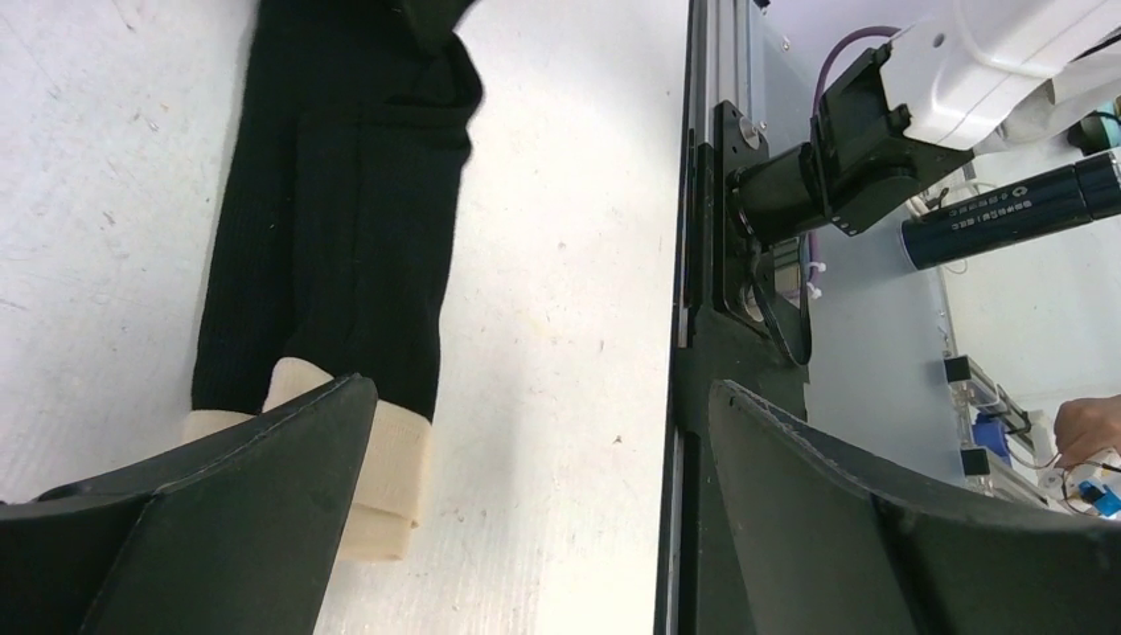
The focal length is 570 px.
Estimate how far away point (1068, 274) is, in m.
1.909
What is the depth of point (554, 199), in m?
0.313
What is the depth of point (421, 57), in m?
0.268
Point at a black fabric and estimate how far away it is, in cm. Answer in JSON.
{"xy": [336, 224], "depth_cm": 21.6}
